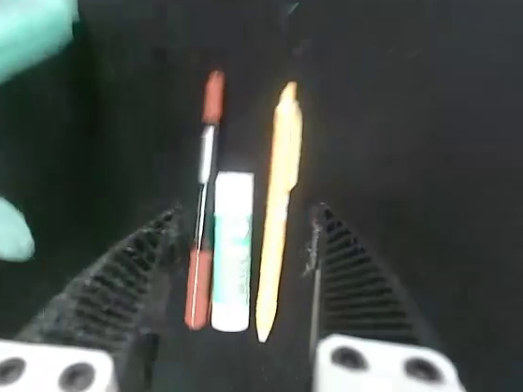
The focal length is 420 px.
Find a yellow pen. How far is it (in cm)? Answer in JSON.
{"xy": [276, 206], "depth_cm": 23.4}
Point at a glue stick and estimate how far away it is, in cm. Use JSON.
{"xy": [232, 253], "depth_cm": 22.3}
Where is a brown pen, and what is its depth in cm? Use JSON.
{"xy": [204, 196], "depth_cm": 23.0}
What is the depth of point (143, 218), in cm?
23.0
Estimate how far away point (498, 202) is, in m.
0.26
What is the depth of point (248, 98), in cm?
24.4
